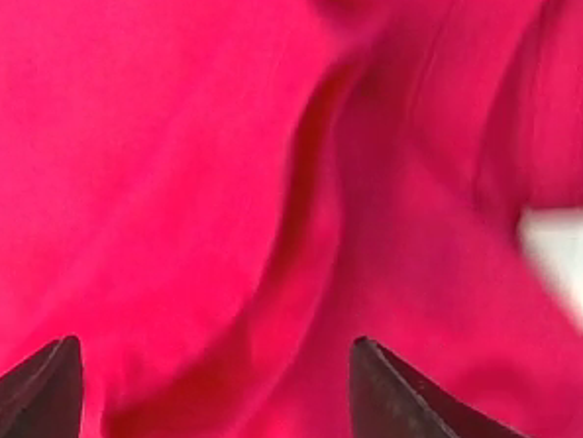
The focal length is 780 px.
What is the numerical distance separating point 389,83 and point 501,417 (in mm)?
86

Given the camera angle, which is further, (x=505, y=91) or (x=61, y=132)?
(x=61, y=132)

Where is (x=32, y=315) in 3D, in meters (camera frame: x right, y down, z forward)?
(-0.083, 0.031, 0.240)

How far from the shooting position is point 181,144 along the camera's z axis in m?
0.209

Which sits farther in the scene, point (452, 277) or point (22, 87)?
point (22, 87)

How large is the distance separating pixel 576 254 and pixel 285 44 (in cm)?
8.5

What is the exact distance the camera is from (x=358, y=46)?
187 mm

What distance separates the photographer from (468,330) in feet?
0.649

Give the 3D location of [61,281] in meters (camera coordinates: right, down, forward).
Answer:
(-0.071, 0.019, 0.234)

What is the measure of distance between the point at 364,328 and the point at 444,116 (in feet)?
0.193

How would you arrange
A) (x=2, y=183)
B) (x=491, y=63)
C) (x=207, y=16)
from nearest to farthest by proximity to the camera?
(x=491, y=63) < (x=207, y=16) < (x=2, y=183)

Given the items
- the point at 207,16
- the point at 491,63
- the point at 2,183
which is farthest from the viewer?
the point at 2,183

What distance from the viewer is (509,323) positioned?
193 mm

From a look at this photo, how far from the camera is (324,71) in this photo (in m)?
0.187

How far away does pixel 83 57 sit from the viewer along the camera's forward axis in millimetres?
217

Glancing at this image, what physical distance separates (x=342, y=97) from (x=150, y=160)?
5.9cm

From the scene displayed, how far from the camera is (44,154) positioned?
22.7 cm

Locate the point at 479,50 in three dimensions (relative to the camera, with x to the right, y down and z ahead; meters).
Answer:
(0.043, -0.038, 0.183)

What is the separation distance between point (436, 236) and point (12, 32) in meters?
0.133

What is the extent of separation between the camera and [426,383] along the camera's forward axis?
122 millimetres

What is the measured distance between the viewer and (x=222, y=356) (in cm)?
20.6

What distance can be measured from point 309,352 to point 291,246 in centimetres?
3.4

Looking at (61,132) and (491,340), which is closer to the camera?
(491,340)
